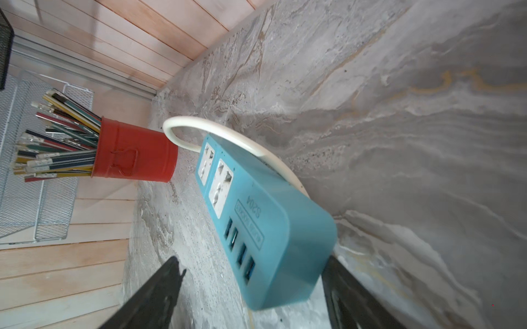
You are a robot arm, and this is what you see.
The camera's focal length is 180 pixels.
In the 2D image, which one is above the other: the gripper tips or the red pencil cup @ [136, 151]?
In the 2D image, the red pencil cup @ [136, 151] is above the gripper tips.

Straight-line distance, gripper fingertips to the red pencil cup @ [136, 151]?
It's 29 cm.

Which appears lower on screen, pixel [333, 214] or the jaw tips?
In the shot, the jaw tips appear lower than pixel [333, 214].

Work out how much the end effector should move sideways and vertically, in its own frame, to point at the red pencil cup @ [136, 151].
You'd move 19 cm to the left and 3 cm down.

